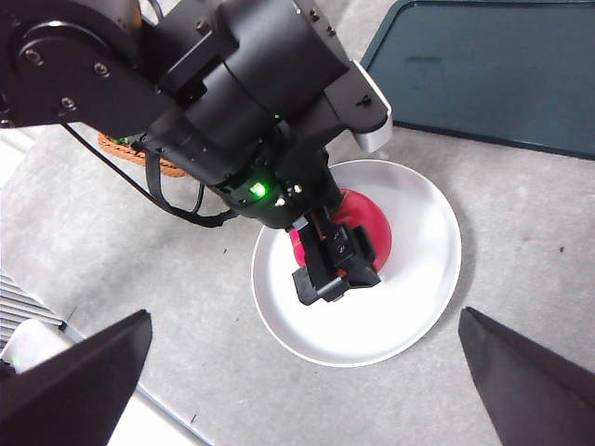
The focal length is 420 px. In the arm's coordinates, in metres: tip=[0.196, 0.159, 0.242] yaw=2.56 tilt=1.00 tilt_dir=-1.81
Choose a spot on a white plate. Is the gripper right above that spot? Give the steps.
White plate: pixel (366, 327)
Where the gripper would land: (451, 412)
Error right in the picture ≈ -0.053 m
Error up in the picture ≈ 0.064 m
Picture right, in the arm's axes = (cos(yaw), sin(yaw)) = (cos(2.56), sin(2.56)) = (-0.836, 0.549)
Picture up, in the arm's axes = (-sin(yaw), cos(yaw)) = (-0.549, -0.836)
Move = error right × picture right + error up × picture up = -0.053 × (-0.836, 0.549) + 0.064 × (-0.549, -0.836) = (0.009, -0.083) m
New position = tip + move = (0.196, 0.159) + (0.009, -0.083) = (0.205, 0.076) m
Length of the move = √(0.009² + (-0.083)²) = 0.083 m
Lined up (within 0.02 m)? 0.083 ≥ 0.02, so no
